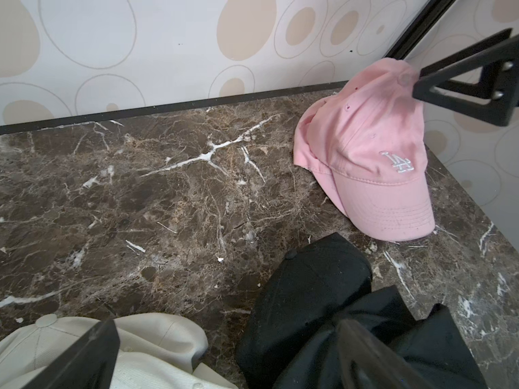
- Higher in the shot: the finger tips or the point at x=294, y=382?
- the finger tips
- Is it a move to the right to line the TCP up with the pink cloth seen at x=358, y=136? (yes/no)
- yes
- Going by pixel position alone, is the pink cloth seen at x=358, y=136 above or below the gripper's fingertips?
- above
